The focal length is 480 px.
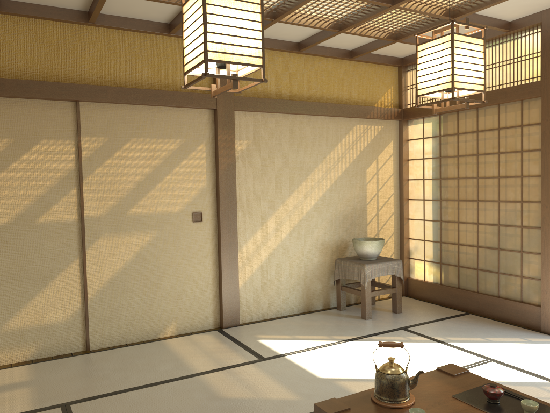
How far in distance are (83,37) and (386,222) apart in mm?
3956

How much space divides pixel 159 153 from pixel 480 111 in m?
3.39

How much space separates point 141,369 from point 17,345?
1.15 m

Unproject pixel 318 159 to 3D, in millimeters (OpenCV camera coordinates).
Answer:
(495, -538, 5455)

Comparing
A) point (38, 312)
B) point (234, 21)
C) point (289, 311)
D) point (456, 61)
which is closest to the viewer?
point (234, 21)

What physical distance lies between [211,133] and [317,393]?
8.86 ft

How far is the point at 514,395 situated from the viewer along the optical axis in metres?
2.43

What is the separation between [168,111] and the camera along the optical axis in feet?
15.1

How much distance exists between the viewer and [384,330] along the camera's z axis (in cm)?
467

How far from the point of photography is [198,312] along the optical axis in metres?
4.81

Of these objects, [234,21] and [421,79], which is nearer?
[234,21]

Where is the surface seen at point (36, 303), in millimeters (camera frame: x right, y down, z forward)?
(-2055, 832, 4108)

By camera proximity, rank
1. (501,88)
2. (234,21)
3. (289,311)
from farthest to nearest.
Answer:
(289,311)
(501,88)
(234,21)

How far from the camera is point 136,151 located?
4460 mm

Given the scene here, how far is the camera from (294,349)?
418cm

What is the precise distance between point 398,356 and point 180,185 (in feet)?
8.32

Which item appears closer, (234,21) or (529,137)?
(234,21)

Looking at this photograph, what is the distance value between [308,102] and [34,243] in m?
3.09

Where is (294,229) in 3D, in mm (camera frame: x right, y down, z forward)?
(219, 255, 5329)

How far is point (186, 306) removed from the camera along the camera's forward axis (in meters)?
4.74

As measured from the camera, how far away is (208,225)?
4.83 meters

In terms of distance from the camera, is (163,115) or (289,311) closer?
(163,115)

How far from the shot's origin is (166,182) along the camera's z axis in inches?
181
